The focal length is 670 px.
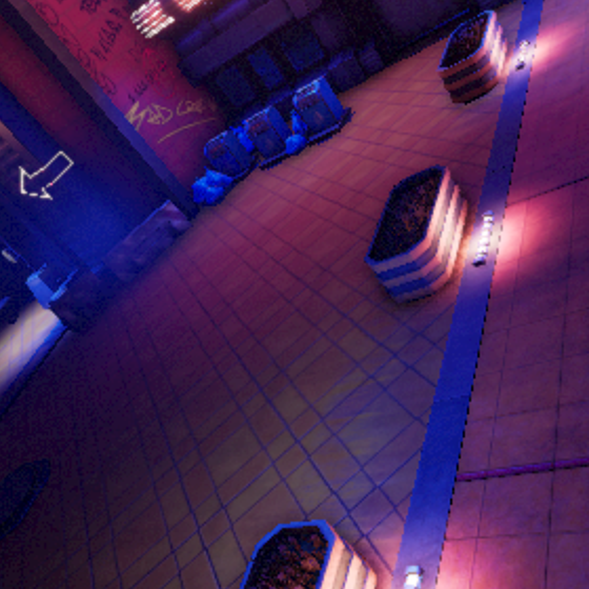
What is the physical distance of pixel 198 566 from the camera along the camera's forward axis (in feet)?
27.1

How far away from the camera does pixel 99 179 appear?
20.4m

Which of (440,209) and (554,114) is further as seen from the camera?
(554,114)

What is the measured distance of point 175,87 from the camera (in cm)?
2118

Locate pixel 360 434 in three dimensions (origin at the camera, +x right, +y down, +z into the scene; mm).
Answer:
(856, 1790, 8276)

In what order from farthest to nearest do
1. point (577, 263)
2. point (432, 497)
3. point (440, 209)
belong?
1. point (440, 209)
2. point (577, 263)
3. point (432, 497)

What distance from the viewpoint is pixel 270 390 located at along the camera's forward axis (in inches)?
410

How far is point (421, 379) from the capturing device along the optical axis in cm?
835

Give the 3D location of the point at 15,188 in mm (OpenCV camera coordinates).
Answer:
(-7874, -2876, 20636)

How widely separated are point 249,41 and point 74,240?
7798 mm

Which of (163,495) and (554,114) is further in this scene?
(554,114)

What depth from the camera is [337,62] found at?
65.0ft

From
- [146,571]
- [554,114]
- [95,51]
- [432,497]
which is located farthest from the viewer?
[95,51]

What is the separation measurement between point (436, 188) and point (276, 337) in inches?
142

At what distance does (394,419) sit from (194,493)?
3308mm

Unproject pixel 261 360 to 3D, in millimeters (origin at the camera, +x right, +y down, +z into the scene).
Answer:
(-502, 1162, 11269)

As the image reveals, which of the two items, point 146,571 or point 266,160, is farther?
point 266,160

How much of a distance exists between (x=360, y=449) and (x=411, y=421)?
0.72m

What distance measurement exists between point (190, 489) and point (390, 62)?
46.3 feet

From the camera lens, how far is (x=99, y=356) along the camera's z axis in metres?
16.2

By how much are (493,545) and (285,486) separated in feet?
10.5

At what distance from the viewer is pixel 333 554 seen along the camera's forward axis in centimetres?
594

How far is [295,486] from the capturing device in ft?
27.2
